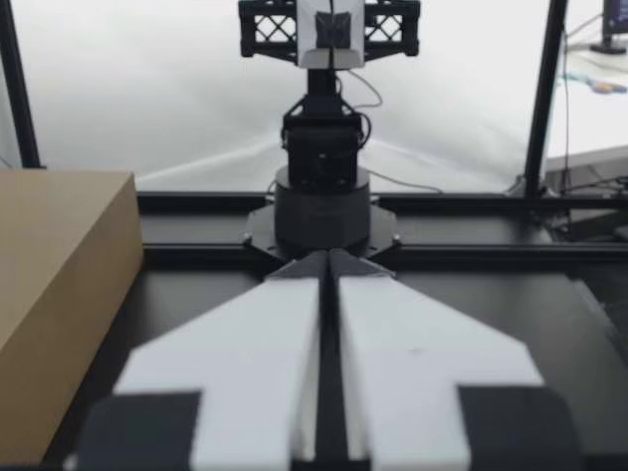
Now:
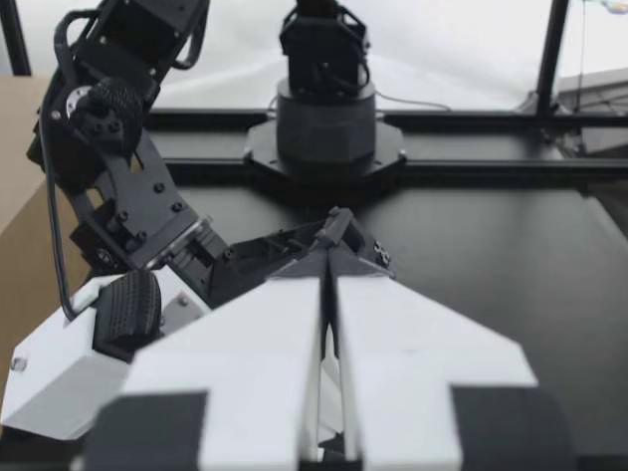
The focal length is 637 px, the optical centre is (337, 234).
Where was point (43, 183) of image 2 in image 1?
[52, 281]
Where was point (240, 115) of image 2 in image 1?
[239, 197]
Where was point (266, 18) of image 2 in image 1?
[265, 104]
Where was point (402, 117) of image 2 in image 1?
[396, 199]
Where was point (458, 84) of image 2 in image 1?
[449, 166]
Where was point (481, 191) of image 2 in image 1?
[473, 276]
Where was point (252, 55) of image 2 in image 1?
[251, 138]
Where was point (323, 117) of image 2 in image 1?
[320, 205]
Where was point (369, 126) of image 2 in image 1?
[365, 213]
